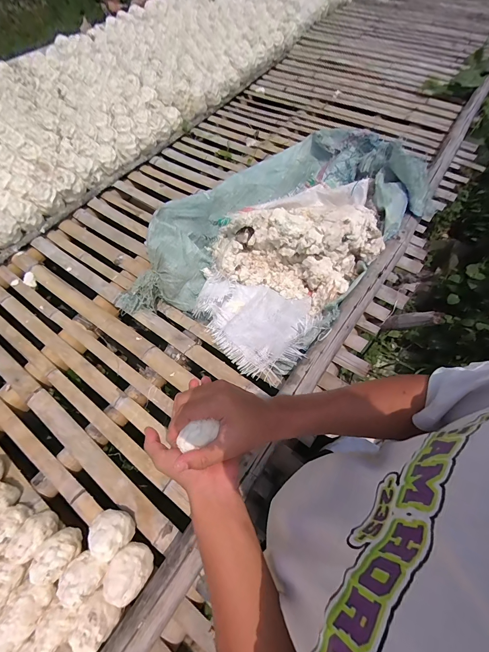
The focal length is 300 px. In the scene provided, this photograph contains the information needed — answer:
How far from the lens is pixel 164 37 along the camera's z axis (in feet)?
5.442

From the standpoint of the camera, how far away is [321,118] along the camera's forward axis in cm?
135.8

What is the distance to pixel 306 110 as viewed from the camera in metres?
1.378

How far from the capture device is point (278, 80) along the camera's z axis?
1.577 meters

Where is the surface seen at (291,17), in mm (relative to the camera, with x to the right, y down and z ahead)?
(267, -1751, 1832)

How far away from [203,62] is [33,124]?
0.815 metres

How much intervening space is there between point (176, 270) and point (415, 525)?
0.697m

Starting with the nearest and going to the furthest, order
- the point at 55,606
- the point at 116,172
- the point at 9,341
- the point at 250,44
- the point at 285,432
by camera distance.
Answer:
the point at 285,432
the point at 55,606
the point at 9,341
the point at 116,172
the point at 250,44

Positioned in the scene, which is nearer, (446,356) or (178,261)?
(178,261)

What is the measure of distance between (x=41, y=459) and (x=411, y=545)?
2.261 ft

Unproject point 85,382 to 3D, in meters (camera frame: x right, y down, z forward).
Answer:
(-0.373, 0.137, 0.693)

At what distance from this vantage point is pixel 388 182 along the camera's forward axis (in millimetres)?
894

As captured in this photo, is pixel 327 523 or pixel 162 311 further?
pixel 162 311

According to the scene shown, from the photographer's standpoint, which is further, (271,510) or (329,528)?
(271,510)

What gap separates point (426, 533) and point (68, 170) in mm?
1278

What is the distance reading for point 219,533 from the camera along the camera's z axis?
31.4cm

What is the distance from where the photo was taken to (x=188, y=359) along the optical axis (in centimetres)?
73.1

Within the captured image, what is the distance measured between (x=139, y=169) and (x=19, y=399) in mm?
914

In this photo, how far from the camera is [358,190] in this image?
0.893 metres

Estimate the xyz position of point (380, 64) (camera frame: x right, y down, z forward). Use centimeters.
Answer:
(70.8, -135.3, 165.7)

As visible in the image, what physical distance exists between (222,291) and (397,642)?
685 millimetres

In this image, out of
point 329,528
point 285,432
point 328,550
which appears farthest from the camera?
point 285,432

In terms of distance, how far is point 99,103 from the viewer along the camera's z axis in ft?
4.254
